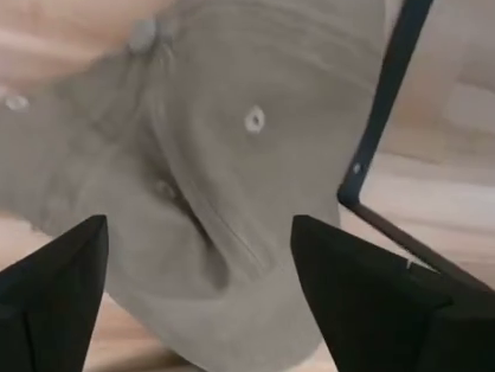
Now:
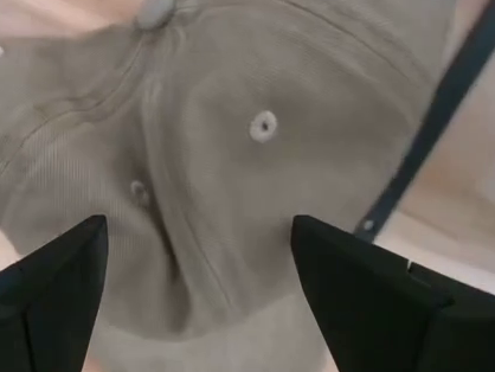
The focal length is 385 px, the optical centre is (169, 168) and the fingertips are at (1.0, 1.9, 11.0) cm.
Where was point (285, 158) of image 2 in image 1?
[277, 141]
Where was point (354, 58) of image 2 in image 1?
[313, 52]
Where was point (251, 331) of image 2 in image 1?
[278, 279]
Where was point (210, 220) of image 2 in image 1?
[231, 203]
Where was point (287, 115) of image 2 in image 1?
[271, 107]
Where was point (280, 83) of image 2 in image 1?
[260, 83]
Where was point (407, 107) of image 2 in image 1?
[363, 79]
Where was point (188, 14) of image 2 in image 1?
[172, 35]
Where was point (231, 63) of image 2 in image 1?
[218, 73]
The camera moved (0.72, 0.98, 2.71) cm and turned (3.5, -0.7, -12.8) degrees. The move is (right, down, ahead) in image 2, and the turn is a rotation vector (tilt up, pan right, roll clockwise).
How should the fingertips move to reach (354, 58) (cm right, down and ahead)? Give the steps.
Same point in image 1: (313, 52)
Lens distortion: small
Without the rotation = (313, 52) rotated by (-3.5, 0.7, 12.8) degrees = (336, 111)
Disparity in y = 111 − 58 = 53 px
Pixels from centre = 111 − 168 = -57 px
Depth = (focal length × move down − pixels from centre × move ahead) ÷ disparity = (385 × 0.98 − (-57) × 2.71) ÷ 53 = (377.3 − (-154.47)) ÷ 53 = 531.77 ÷ 53 = 10.0 cm
Right of the camera = (x − centre x) × depth ÷ focal length = (354 − 169) × 10.0 ÷ 385 = 4.8 cm
Down from the camera = (y − centre y) × depth ÷ focal length = (58 − 168) × 10.0 ÷ 385 = -2.9 cm
Offset = (right, down, depth) − fingertips = (4.8, -2.9, 10.0) − (1.0, 1.9, 11.0) = (3.8, -4.8, -1.0) cm
Would closing now pinch that exact spot? no
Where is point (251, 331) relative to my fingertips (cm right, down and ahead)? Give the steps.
Same point in image 1: (278, 279)
Lens distortion: small
Without the rotation = (278, 279) rotated by (-3.5, 0.7, 12.8) degrees = (255, 328)
Disparity in x = 255 − 251 = 4 px, too small to triangulate
Depth by eye ≈ 16.7 cm
Right of the camera = (x − centre x) × depth ÷ focal length = (251 − 169) × 16.7 ÷ 385 = 3.6 cm
Down from the camera = (y − centre y) × depth ÷ focal length = (331 − 168) × 16.7 ÷ 385 = 7.1 cm
Offset = (right, down, depth) − fingertips = (3.6, 7.1, 16.7) − (1.0, 1.9, 11.0) = (2.6, 5.2, 5.7) cm
Would closing now pinch that exact spot? no
